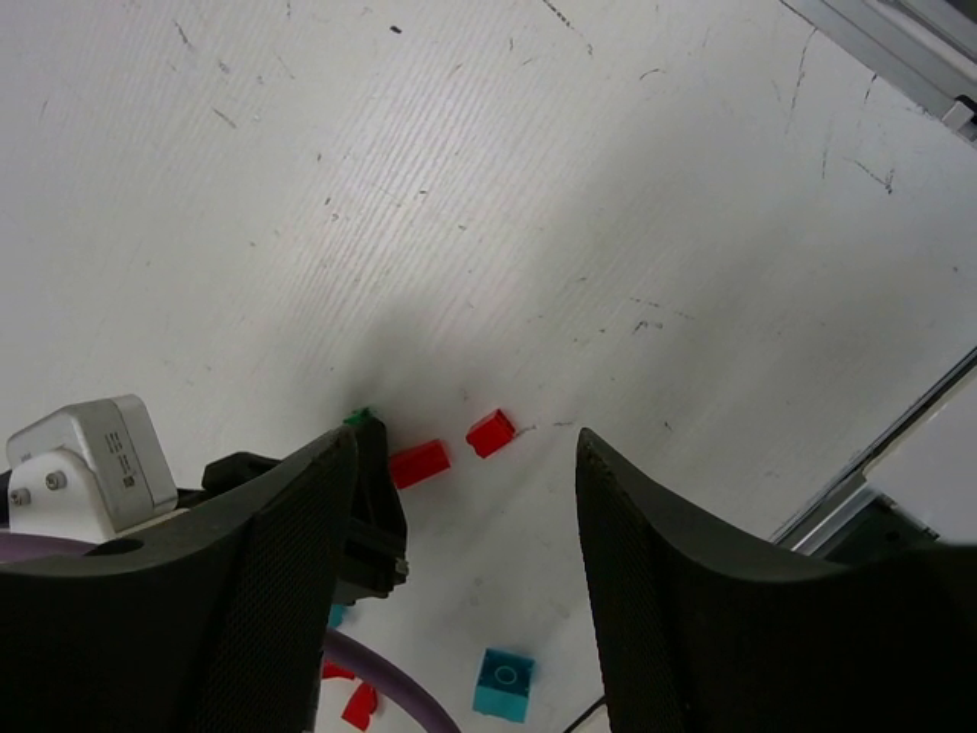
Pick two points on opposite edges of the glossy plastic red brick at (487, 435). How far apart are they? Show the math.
Physical size ≈ 2.4 cm
Opposite edges: (472, 446), (509, 421)
Apparent size = √((509 - 472)² + (446 - 421)²) = 45 px
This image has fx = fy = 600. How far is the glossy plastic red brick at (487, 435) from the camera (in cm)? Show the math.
Distance = focal length × physical size / apparent size = 600 × 2.4 / 45 = 32.0 cm
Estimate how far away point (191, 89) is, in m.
0.311
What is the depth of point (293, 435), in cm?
35.8
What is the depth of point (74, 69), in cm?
32.0
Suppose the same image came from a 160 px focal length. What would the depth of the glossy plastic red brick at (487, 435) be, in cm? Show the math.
Distance = focal length × physical size / apparent size = 160 × 2.4 / 45 = 8.5 cm
